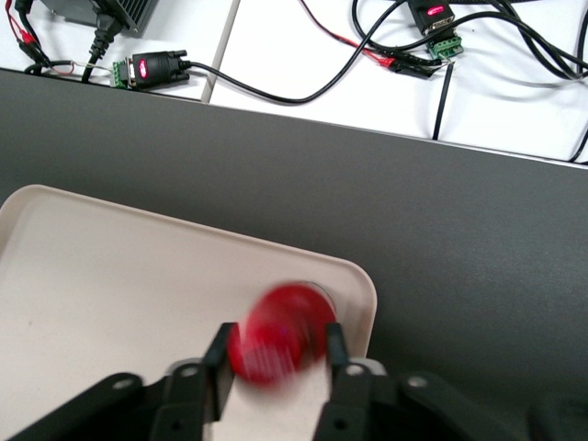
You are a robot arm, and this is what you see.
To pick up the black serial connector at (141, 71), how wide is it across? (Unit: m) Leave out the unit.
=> 0.033
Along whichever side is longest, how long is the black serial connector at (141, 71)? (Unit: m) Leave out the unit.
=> 0.082
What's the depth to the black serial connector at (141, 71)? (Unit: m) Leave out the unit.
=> 0.371
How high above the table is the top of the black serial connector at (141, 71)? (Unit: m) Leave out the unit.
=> 0.018
